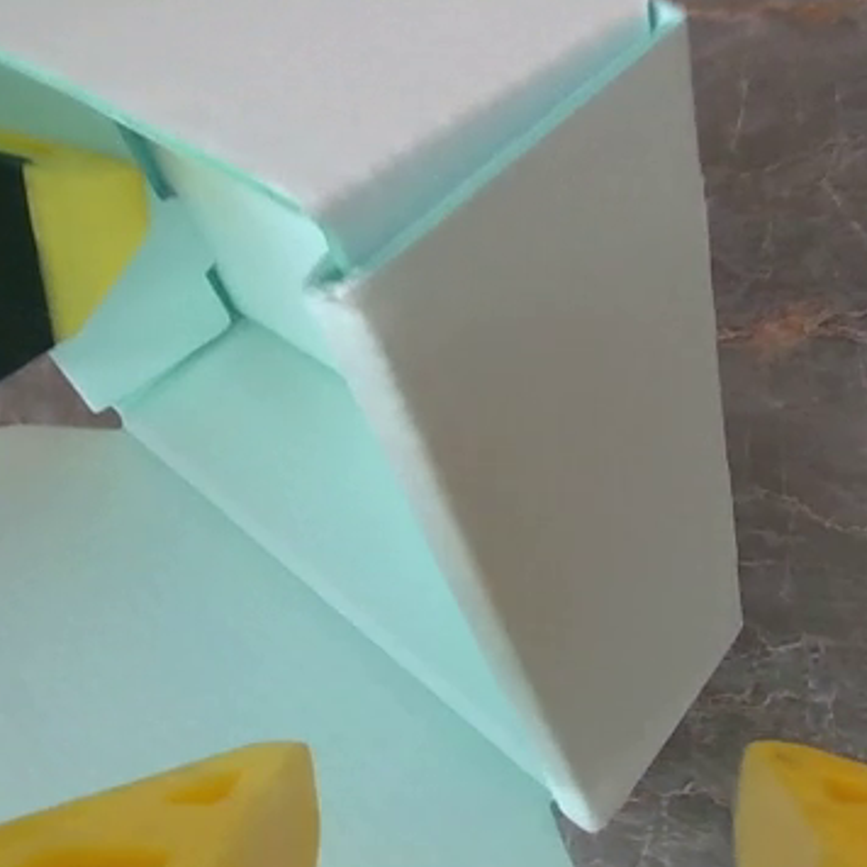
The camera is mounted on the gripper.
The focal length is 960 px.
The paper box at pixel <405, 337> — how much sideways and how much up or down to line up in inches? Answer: Left 0.4 inches, up 1.9 inches
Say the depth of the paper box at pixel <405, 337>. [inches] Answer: Approx. 2.7 inches
